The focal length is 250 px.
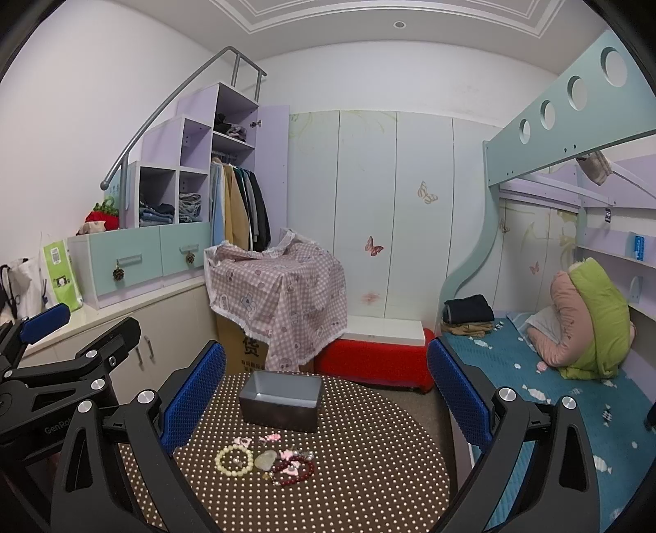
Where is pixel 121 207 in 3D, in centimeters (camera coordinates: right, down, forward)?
(-85.5, -27.9, 80.3)

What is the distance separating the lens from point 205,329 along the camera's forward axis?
3.973 ft

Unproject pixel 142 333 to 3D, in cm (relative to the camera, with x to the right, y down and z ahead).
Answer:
(-73.5, 24.4, 82.4)

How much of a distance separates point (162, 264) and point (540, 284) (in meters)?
2.378

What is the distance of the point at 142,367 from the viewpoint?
80.2 cm

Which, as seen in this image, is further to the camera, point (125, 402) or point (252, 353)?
point (252, 353)

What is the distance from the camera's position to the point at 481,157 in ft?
4.417

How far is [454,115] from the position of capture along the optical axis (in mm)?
1346

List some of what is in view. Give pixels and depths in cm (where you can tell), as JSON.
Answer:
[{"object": "dark red bead bracelet", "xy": [295, 471]}, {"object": "bunk bed", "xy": [553, 369]}, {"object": "cream bead bracelet", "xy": [234, 460]}, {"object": "brown polka-dot cloth", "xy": [369, 471], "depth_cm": 30.6}, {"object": "open grey metal box", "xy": [280, 403]}, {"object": "pale stone pendant", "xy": [265, 458], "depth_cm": 32.1}]

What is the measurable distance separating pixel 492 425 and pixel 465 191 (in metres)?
1.750

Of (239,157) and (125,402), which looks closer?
(125,402)

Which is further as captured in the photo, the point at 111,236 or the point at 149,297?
the point at 149,297

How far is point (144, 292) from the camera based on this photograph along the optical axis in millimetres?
938

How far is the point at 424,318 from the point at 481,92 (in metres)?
1.765

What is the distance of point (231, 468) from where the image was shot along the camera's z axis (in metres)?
0.296

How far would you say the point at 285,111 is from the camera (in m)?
1.600

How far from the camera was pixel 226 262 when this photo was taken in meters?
1.245

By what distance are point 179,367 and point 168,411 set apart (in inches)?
48.23
